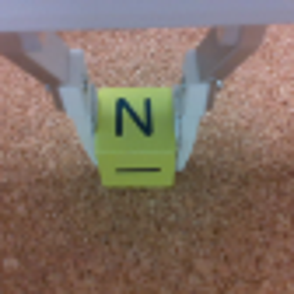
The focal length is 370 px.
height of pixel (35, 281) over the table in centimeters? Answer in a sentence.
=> It's 0.0 centimeters up.
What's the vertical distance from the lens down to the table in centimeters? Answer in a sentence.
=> It's 16.6 centimeters up.
